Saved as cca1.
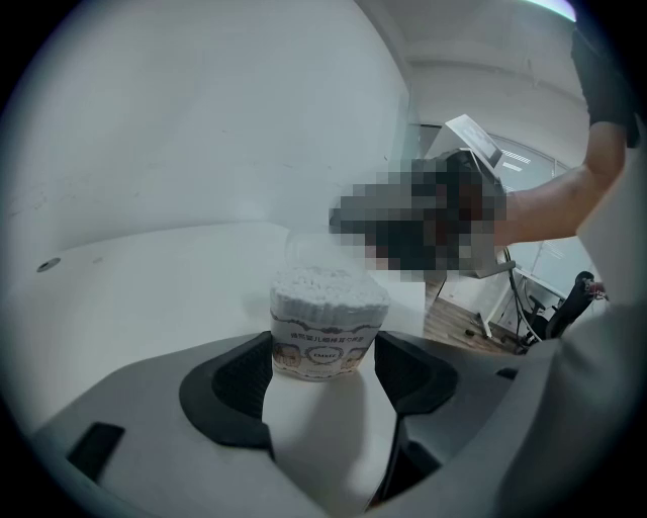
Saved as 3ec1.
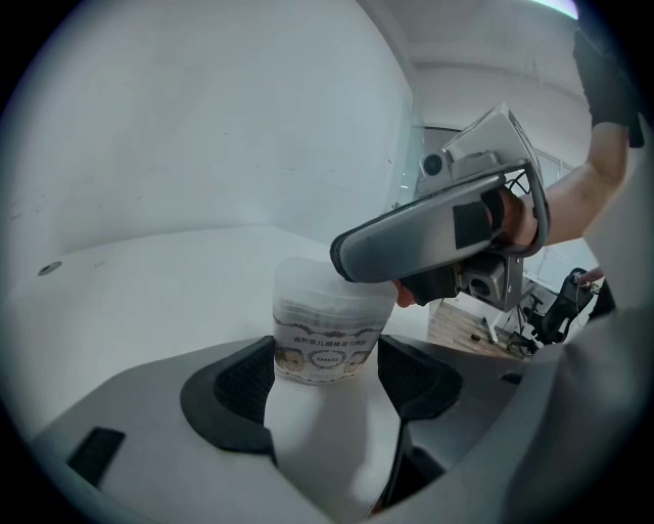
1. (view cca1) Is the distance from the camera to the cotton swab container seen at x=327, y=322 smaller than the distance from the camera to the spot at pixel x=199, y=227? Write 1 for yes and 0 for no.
1
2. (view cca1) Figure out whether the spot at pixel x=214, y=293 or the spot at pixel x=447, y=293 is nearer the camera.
the spot at pixel x=214, y=293
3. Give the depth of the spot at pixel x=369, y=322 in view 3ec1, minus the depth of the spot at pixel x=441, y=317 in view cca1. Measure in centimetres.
-141.1 centimetres
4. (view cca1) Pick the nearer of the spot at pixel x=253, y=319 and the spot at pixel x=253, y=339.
the spot at pixel x=253, y=339
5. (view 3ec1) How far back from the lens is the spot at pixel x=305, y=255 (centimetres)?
36.6 centimetres
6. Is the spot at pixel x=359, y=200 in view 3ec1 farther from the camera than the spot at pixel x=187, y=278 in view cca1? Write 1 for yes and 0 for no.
1
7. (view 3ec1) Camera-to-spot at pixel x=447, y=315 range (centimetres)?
158.4 centimetres
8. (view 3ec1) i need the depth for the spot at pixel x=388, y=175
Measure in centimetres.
129.5 centimetres
